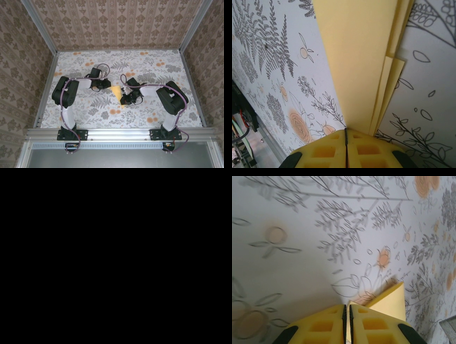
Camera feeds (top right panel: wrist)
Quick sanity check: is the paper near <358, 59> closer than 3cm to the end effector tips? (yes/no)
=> No
